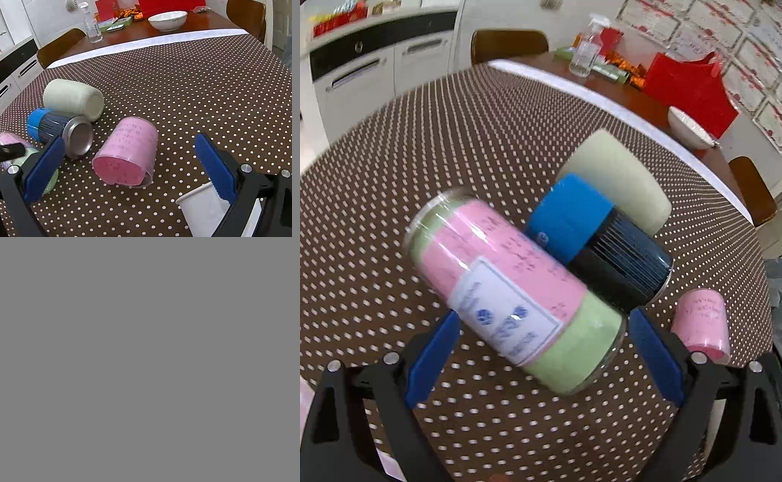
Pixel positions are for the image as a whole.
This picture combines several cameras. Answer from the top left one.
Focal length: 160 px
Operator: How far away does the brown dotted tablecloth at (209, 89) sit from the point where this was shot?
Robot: Close to 0.278 meters.
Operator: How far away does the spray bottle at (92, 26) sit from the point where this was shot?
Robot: Close to 0.666 meters.
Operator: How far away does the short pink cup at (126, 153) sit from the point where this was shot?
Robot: Close to 0.155 meters.
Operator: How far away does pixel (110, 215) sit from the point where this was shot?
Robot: Close to 0.165 meters.
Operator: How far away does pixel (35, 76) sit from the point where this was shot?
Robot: Close to 1.244 meters.
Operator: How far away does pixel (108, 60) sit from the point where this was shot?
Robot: Close to 0.481 meters.
